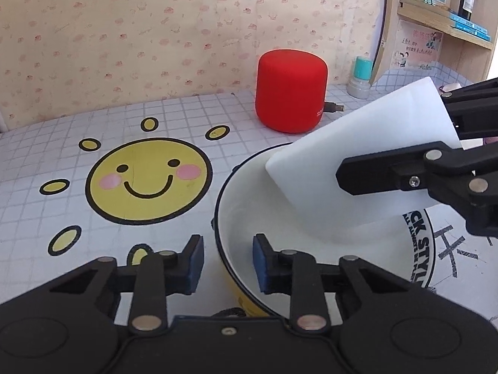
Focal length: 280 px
Prompt: Let's figure out how wide the red fabric-covered cylindrical speaker at 291,90 is.
Response: 75 millimeters.

Prompt: What distance is the yellow smiling sun sticker at 148,181 from the camera at?
Response: 243 millimeters.

Prompt: Estimate the distance that separates the yellow smiling sun sticker at 148,181 and the white grid-patterned tabletop at 24,215.
Response: 125 millimeters.

Prompt: Give the depth of the white grid-patterned tabletop at 24,215 relative to the camera.
Response: 203 millimeters.

